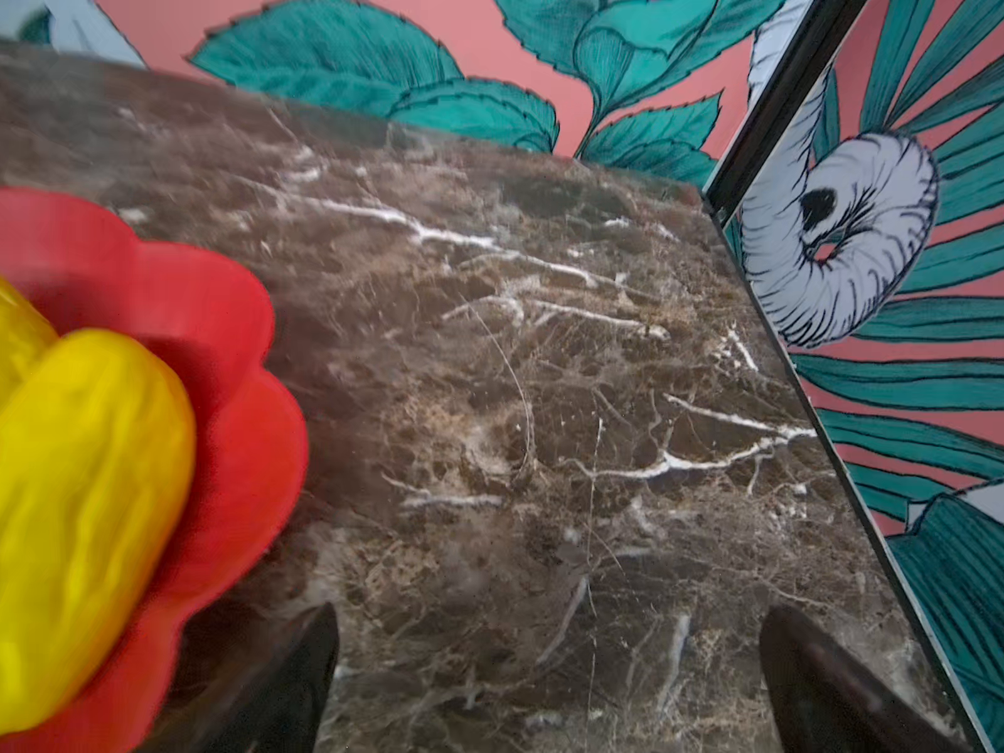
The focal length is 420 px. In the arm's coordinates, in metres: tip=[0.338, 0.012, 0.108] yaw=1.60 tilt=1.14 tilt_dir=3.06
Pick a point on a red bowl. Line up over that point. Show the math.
Red bowl: pixel (168, 293)
Spot straight below the gripper: (483, 677)
Gap right in the picture ~ -0.161 m
Gap up in the picture ~ 0.134 m
Picture right, in the arm's axes = (cos(yaw), sin(yaw)) = (cos(1.60), sin(1.60)) = (-0.029, 1.000)
Picture up, in the arm's axes = (-sin(yaw), cos(yaw)) = (-1.000, -0.029)
Move = gap right * picture right + gap up * picture up = -0.161 * (-0.029, 1.000) + 0.134 * (-1.000, -0.029) = (-0.129, -0.165) m
Target = tip + move = (0.338, 0.012) + (-0.129, -0.165) = (0.209, -0.153) m
Distance to move = sqrt((-0.129)**2 + (-0.165)**2) = 0.209 m
Lined up before the move (within 0.02 m)? 0.209 >= 0.02, so no
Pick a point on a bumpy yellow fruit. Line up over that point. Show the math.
Bumpy yellow fruit: pixel (71, 474)
Spot straight below the gripper: (483, 677)
Gap right in the picture ~ -0.139 m
Gap up in the picture ~ 0.043 m
Picture right, in the arm's axes = (cos(yaw), sin(yaw)) = (cos(1.60), sin(1.60)) = (-0.029, 1.000)
Picture up, in the arm's axes = (-sin(yaw), cos(yaw)) = (-1.000, -0.029)
Move = gap right * picture right + gap up * picture up = -0.139 * (-0.029, 1.000) + 0.043 * (-1.000, -0.029) = (-0.039, -0.140) m
Target = tip + move = (0.338, 0.012) + (-0.039, -0.140) = (0.299, -0.128) m
Distance to move = sqrt((-0.039)**2 + (-0.140)**2) = 0.145 m
Lined up before the move (within 0.02 m)? 0.145 >= 0.02, so no
